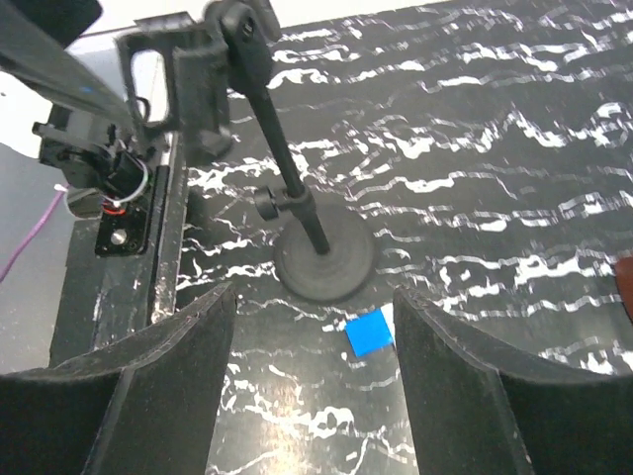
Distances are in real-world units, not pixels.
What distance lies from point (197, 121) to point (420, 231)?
0.319 m

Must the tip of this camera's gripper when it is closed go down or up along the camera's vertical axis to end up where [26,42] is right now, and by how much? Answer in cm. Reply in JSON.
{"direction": "up", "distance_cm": 10.3}

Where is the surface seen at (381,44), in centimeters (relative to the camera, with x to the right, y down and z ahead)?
(8.9, -27.2, 53.1)

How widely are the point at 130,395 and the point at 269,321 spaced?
1.185 feet

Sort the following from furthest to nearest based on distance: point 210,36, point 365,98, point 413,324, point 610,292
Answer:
point 365,98, point 610,292, point 210,36, point 413,324

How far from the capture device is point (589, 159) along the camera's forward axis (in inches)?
16.57

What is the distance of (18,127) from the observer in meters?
0.367

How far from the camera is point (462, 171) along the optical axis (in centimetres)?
44.3

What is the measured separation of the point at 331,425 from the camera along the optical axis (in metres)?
0.374

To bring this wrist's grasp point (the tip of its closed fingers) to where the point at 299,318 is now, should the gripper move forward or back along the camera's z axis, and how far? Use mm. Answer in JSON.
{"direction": "forward", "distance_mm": 268}

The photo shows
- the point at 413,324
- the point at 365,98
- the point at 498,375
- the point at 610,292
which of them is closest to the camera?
the point at 498,375

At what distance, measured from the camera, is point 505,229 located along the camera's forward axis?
16.17 inches

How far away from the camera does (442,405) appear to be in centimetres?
9.0

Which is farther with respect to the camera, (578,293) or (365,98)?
(365,98)

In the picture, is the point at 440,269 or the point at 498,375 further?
the point at 440,269

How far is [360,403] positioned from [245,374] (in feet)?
0.401

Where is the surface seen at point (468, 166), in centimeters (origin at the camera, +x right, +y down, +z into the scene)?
(17.4, -8.6, 44.4)

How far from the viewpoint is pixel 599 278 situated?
37.7 centimetres

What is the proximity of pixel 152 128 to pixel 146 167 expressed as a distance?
0.342 meters

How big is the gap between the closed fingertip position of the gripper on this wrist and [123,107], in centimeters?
13.5

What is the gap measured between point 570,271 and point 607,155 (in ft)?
0.471

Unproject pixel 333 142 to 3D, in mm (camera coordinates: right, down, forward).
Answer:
(21, -124, 488)

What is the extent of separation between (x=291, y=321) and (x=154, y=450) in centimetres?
34.4

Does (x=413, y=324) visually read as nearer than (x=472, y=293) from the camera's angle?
Yes

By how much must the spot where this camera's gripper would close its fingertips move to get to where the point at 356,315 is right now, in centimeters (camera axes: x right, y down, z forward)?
(4.3, 5.7, 25.8)

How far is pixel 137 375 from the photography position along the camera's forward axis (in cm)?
6.9

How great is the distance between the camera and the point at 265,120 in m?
0.223
